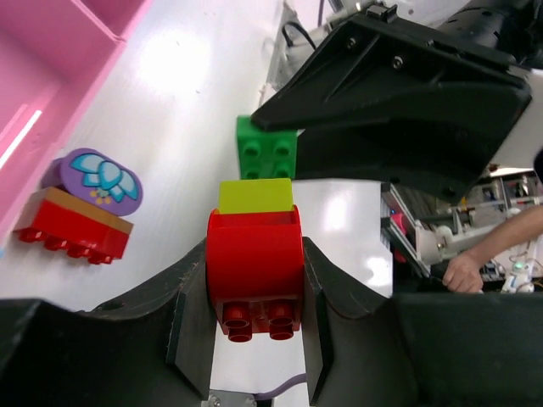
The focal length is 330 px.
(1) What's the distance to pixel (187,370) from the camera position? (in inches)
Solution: About 3.5 inches.
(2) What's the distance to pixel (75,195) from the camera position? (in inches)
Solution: About 8.8 inches.
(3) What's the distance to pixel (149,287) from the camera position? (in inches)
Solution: About 3.5 inches.
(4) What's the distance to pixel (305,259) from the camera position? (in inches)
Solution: About 4.6 inches.
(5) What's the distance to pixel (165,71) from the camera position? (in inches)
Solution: About 13.5 inches.
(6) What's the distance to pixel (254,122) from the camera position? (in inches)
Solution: About 6.7 inches.
